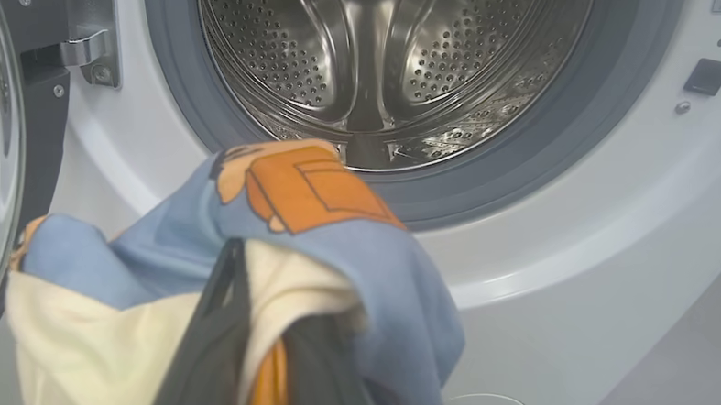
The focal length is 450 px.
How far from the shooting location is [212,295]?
76 mm

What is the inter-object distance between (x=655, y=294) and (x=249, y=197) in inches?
16.52

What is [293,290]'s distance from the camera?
76 millimetres

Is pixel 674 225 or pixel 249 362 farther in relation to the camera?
pixel 674 225

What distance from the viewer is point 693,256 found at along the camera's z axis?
38.8 cm

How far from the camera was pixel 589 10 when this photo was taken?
331 millimetres

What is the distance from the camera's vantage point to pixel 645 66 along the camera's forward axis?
0.320 m

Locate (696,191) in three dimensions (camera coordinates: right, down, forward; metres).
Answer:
(0.231, -0.007, 0.356)

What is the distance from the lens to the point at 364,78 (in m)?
0.659

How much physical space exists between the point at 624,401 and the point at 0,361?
834 mm

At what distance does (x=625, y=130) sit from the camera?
1.138 feet

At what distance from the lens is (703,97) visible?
33.4cm

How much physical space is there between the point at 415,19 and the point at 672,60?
0.365 metres

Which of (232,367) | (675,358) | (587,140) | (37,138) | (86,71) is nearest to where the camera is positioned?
(232,367)

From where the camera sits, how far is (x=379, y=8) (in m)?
0.611

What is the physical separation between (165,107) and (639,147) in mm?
338

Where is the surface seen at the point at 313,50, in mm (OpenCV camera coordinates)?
(-66, -214, 636)

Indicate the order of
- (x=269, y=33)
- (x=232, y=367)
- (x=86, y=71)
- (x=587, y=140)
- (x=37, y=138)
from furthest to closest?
(x=269, y=33), (x=587, y=140), (x=86, y=71), (x=37, y=138), (x=232, y=367)

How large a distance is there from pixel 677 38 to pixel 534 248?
0.568 feet

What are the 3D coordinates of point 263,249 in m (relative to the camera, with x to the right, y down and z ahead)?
(-0.017, 0.009, 0.079)

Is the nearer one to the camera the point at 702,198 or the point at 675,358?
the point at 702,198

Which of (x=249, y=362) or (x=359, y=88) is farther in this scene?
(x=359, y=88)

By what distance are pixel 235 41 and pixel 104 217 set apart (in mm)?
373
